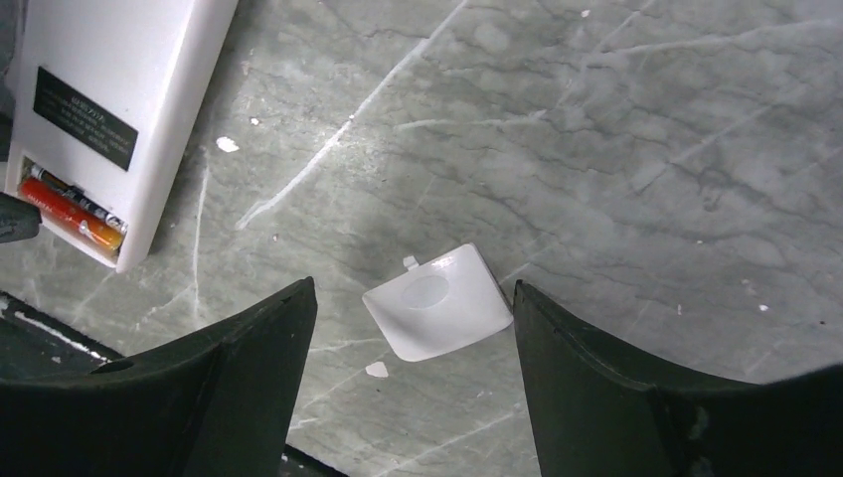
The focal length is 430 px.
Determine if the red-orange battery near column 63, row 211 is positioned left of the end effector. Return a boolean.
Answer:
true
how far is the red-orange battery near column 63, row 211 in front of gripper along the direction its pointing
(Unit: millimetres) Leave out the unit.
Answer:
32
